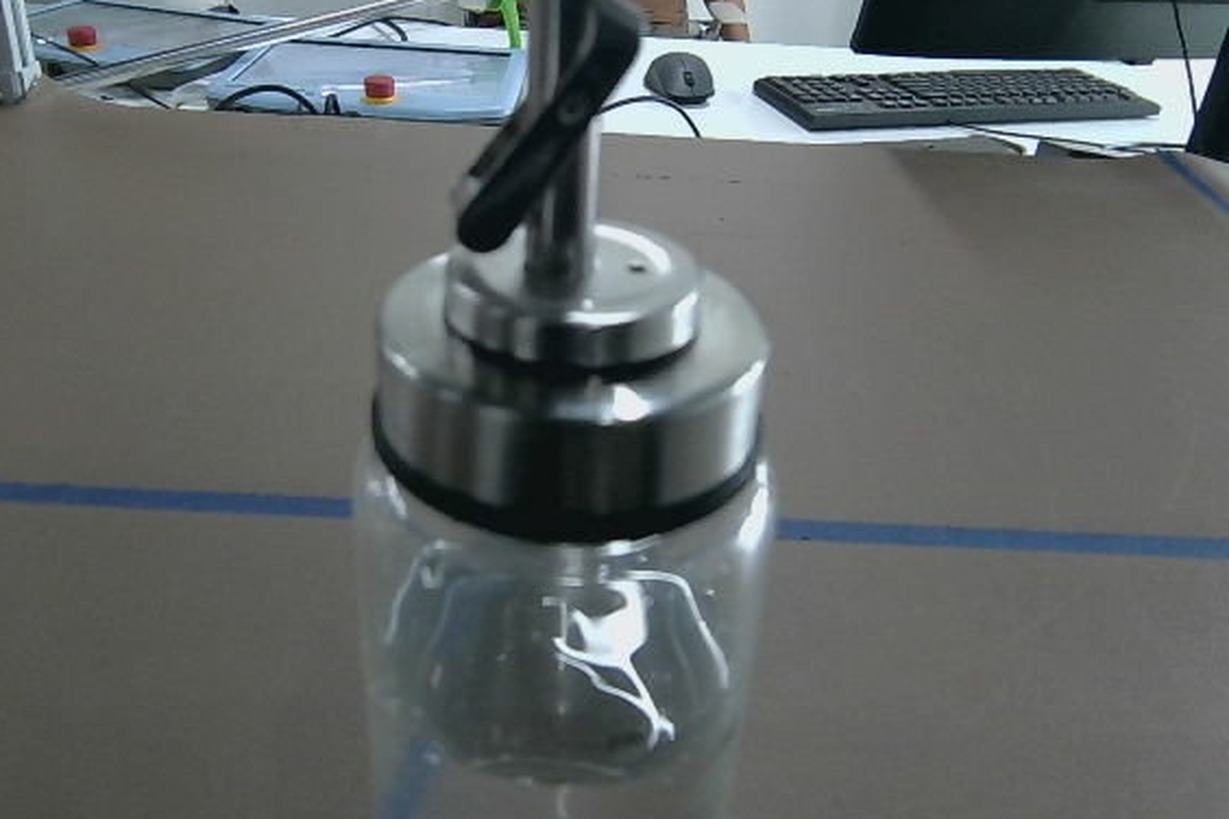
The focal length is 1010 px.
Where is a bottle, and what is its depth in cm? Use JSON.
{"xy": [567, 506], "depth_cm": 11.4}
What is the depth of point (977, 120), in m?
1.088
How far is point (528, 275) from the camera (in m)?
0.124
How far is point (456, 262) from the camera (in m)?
0.127
